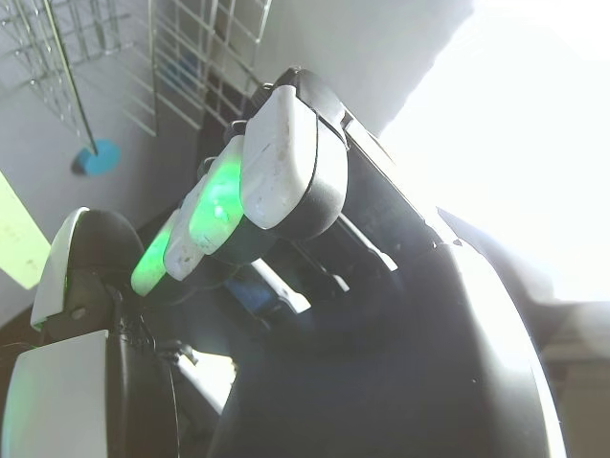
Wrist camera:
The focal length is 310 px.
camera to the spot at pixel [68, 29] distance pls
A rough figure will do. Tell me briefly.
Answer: Close to 28 cm.
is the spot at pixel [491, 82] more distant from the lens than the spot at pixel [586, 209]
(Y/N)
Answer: N
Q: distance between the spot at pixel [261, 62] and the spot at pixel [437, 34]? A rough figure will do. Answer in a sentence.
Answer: I get 21 cm.
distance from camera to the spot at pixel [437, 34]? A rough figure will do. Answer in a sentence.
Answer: The spot at pixel [437, 34] sits about 30 cm away.
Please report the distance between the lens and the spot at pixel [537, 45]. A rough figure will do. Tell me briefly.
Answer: Depth: 28 cm.
